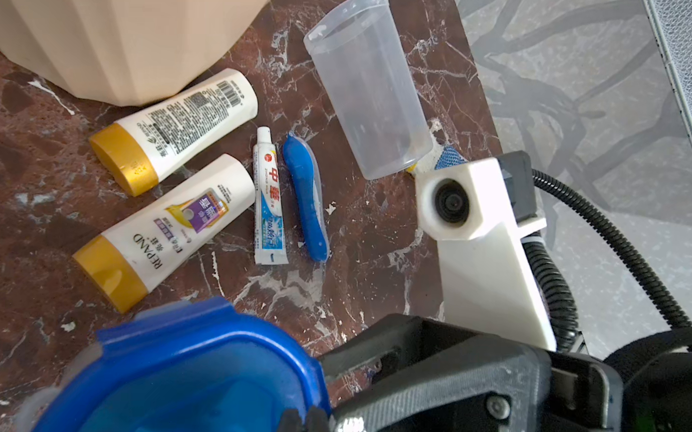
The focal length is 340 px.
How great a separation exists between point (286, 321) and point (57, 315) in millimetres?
153

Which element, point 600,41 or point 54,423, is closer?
point 54,423

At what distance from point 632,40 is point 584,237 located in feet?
0.91

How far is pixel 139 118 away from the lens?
20.2 cm

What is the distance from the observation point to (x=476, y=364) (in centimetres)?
12.1

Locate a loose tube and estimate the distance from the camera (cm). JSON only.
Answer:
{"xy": [268, 203], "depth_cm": 26.3}

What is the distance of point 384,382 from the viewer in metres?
0.12

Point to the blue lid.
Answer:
(162, 430)

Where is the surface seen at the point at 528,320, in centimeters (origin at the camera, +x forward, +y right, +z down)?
(15.4, 7.7, 4.3)

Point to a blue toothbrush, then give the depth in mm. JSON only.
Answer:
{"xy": [307, 203], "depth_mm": 290}

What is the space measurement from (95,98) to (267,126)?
0.435 ft

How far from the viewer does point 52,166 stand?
0.595 feet

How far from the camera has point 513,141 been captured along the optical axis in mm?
674

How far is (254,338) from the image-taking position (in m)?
0.09

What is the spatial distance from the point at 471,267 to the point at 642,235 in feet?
1.86

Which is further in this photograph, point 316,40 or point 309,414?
point 316,40

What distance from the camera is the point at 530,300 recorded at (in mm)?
152

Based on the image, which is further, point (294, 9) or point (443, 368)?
point (294, 9)

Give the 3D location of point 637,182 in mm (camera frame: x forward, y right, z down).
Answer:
(573, 432, -44)

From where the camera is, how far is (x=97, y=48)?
0.15 metres
